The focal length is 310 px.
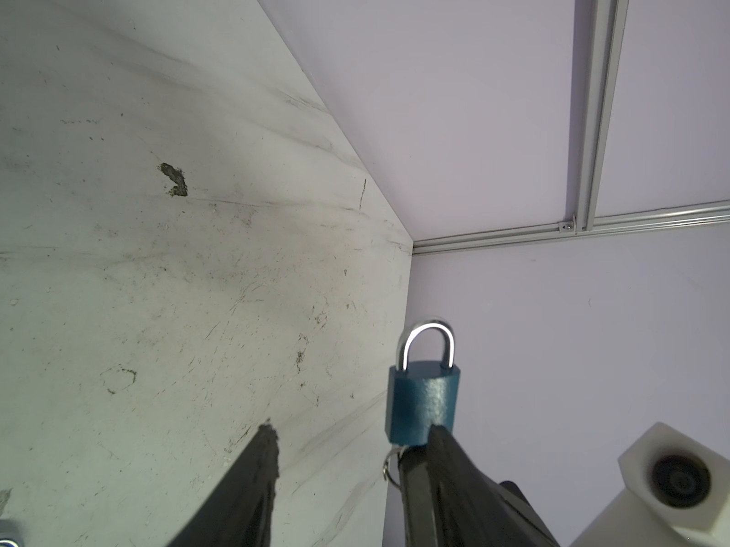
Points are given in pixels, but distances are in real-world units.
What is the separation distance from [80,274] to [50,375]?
2.66 inches

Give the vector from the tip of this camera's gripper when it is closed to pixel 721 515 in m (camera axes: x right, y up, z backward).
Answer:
(0.130, -0.031, -0.020)

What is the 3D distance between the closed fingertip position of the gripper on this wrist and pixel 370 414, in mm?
529

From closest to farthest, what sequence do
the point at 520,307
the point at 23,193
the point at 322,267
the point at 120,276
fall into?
the point at 23,193, the point at 120,276, the point at 322,267, the point at 520,307

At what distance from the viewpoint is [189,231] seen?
29.8 centimetres

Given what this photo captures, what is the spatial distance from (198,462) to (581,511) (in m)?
0.63

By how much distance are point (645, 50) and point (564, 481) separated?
637 mm

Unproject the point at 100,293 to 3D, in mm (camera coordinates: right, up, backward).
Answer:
(-205, -14, -233)

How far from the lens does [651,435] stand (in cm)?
14.1

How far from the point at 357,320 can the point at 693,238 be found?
66.7 cm

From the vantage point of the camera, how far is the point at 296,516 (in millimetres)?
402

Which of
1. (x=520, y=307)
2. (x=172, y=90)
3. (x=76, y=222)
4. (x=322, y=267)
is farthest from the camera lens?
(x=520, y=307)

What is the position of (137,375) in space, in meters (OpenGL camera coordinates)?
(-0.189, -0.079, -0.252)

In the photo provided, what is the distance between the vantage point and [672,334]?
573 mm

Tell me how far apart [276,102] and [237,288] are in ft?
0.81

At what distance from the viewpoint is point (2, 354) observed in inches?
7.41

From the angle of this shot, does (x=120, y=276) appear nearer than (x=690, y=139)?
Yes

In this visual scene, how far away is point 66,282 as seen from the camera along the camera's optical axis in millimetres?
217

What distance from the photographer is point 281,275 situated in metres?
0.40

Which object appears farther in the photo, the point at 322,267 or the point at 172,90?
the point at 322,267

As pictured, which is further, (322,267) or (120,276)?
(322,267)

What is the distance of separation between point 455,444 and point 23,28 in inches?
13.76

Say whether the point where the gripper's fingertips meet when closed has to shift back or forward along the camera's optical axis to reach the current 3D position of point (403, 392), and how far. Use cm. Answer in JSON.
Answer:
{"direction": "forward", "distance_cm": 3.1}

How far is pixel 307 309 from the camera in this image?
44.5 cm

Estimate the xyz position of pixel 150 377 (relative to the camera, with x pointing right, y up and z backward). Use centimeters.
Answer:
(-18.4, -8.4, -26.1)

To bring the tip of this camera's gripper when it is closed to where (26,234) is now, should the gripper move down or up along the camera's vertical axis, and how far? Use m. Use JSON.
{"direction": "up", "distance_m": 0.074}

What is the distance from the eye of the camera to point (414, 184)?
683 mm
